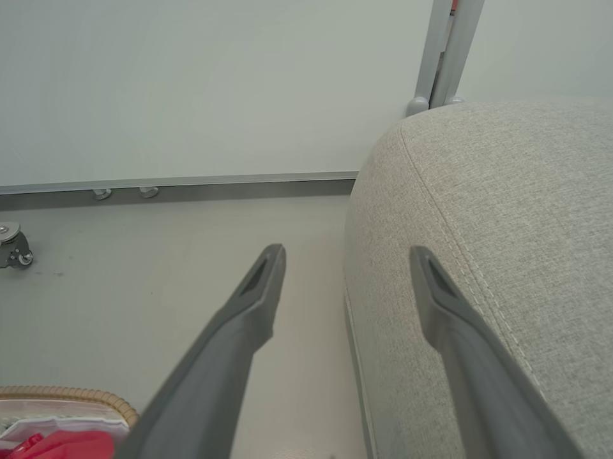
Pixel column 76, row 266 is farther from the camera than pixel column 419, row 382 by forty-two centimetres.
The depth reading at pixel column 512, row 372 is six centimetres.
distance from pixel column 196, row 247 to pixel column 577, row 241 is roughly fifty-nine centimetres
